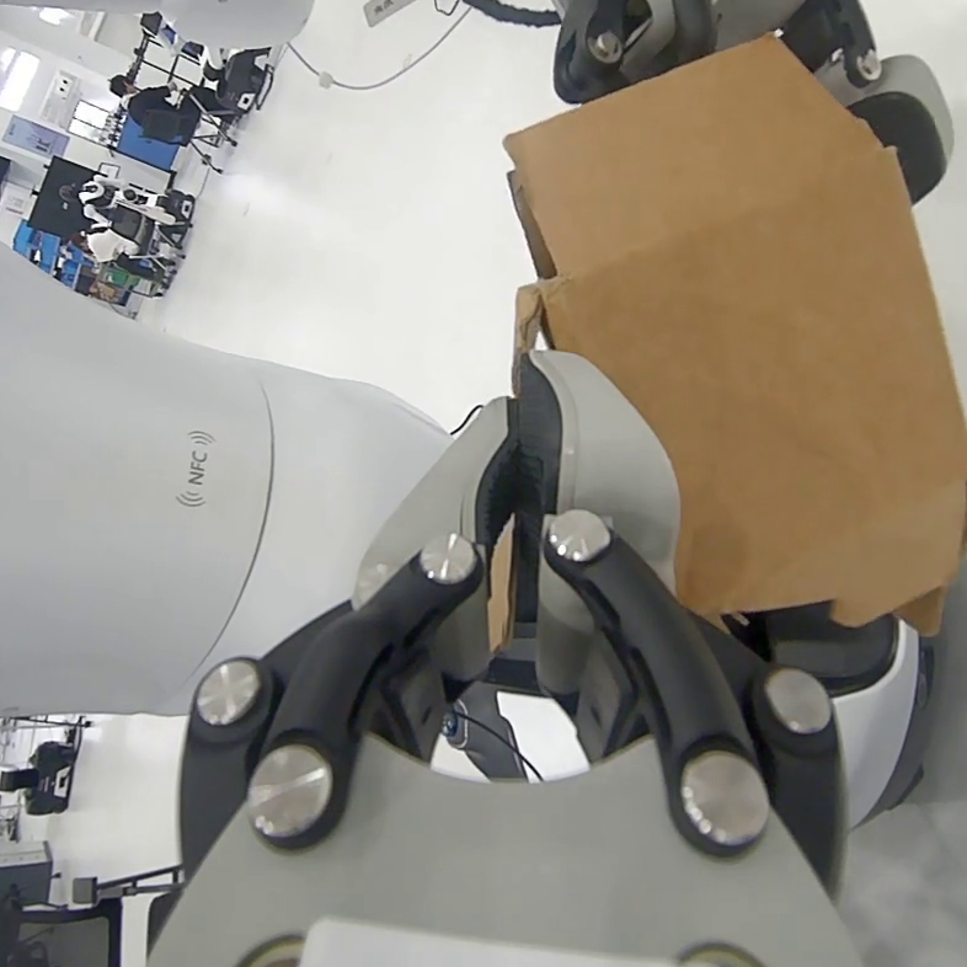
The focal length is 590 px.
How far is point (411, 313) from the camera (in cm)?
199.9
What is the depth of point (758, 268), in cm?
12.3
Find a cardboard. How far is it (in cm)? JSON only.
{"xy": [725, 242], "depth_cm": 12.2}
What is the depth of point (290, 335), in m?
2.72
